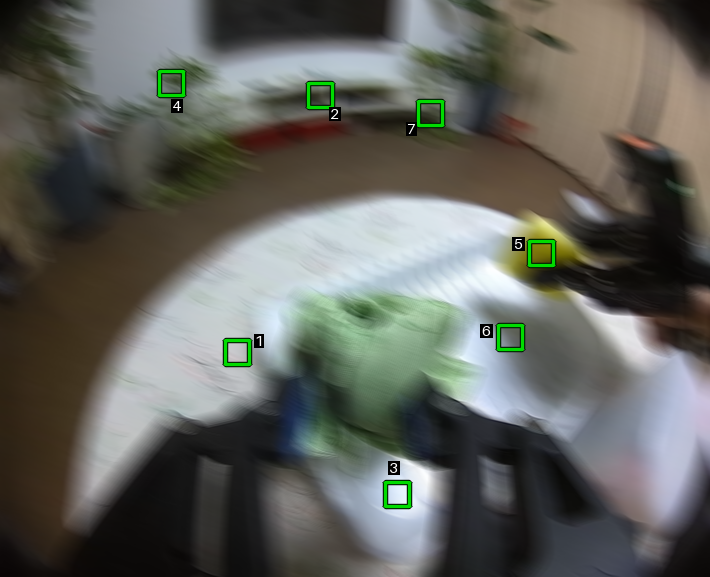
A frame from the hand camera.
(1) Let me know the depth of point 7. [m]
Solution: 1.788
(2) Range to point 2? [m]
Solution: 1.462
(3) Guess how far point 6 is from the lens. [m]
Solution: 0.215
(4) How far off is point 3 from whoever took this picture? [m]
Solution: 0.132
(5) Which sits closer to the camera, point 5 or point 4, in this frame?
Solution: point 5
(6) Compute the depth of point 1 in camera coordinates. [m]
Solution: 0.196
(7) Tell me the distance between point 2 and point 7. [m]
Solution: 0.894
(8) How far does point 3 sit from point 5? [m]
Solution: 0.208
